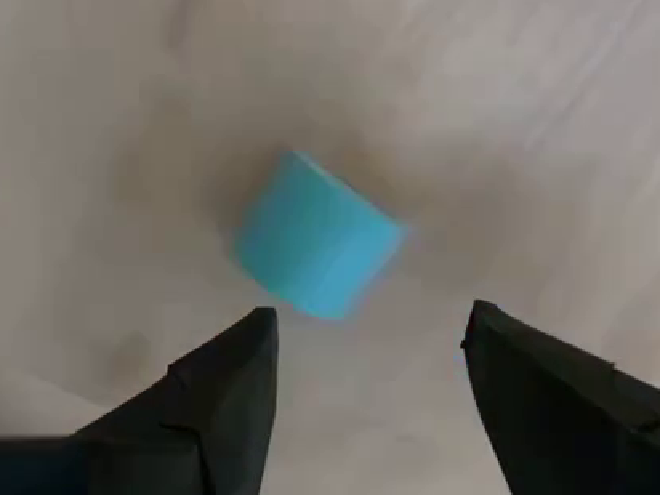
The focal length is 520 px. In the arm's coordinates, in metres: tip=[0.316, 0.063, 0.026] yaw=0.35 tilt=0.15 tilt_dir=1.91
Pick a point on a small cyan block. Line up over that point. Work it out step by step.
Small cyan block: at (316, 260)
Spot straight below the gripper: (365, 294)
Gap right in the image ≈ -0.011 m
Gap up in the image ≈ 0.010 m
Image right, in the arm's axes = (cos(yaw), sin(yaw)) = (cos(0.35), sin(0.35)) = (0.939, 0.343)
Image up, in the arm's axes = (-sin(yaw), cos(yaw)) = (-0.343, 0.939)
Move = gap right * image right + gap up * image up = -0.011 * (0.939, 0.343) + 0.010 * (-0.343, 0.939) = (-0.014, 0.006) m
Target = tip + move = (0.316, 0.063) + (-0.014, 0.006) = (0.302, 0.069) m
Distance to move = sqrt((-0.014)^2 + 0.006^2) = 0.015 m
Already lined up (within 0.02 m)? 0.015 < 0.02, so yes
